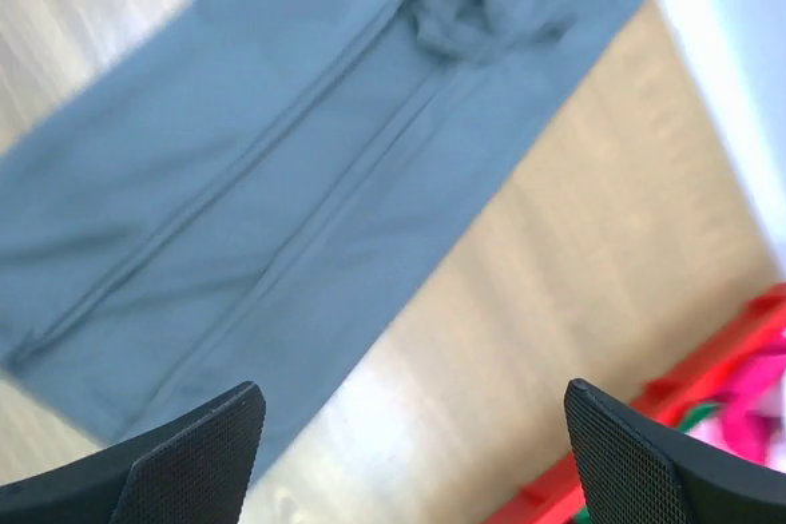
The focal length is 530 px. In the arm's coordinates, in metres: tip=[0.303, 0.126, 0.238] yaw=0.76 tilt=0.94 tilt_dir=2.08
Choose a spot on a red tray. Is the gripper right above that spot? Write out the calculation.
Red tray: at (551, 500)
Where the gripper would land: (316, 360)
Gap right in the picture ≈ 0.147 m
Gap up in the picture ≈ -0.095 m
Picture right, in the arm's axes = (cos(yaw), sin(yaw)) = (cos(0.76), sin(0.76)) = (0.725, 0.689)
Picture up, in the arm's axes = (-sin(yaw), cos(yaw)) = (-0.689, 0.725)
Move = gap right × picture right + gap up × picture up = 0.147 × (0.725, 0.689) + (-0.095) × (-0.689, 0.725) = (0.172, 0.032) m
Target = tip + move = (0.303, 0.126) + (0.172, 0.032) = (0.475, 0.158) m
Length of the move = √(0.172² + 0.032²) = 0.175 m
Lined up (within 0.02 m)? 0.175 ≥ 0.02, so no
